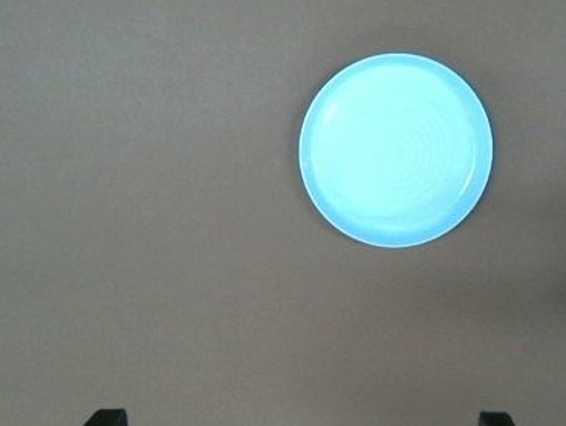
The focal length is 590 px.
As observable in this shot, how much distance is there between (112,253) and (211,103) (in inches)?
7.45

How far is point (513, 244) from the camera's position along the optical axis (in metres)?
0.581

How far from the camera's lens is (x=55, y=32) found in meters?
0.614

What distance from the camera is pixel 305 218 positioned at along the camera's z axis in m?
0.606

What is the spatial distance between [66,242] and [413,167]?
36.9cm

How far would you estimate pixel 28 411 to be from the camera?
2.223 ft

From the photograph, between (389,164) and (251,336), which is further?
(251,336)

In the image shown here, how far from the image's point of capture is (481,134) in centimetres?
55.6

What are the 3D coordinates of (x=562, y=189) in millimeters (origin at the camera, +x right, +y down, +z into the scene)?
(278, -24, 567)

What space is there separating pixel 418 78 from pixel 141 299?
1.193 ft

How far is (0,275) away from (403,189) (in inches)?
17.12

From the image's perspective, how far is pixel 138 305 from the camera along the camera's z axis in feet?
2.110

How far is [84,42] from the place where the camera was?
0.611m

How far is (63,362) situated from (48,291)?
7.9 centimetres

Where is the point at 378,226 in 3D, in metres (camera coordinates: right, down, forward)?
(0.096, 0.013, 0.587)

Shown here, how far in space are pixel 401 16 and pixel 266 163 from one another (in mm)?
194

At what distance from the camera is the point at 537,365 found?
0.594m

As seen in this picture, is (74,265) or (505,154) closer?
(505,154)

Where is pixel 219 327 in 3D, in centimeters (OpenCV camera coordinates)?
(-6.6, 12.0, 63.4)

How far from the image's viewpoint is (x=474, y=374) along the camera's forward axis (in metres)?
0.604

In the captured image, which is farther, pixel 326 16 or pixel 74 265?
pixel 74 265
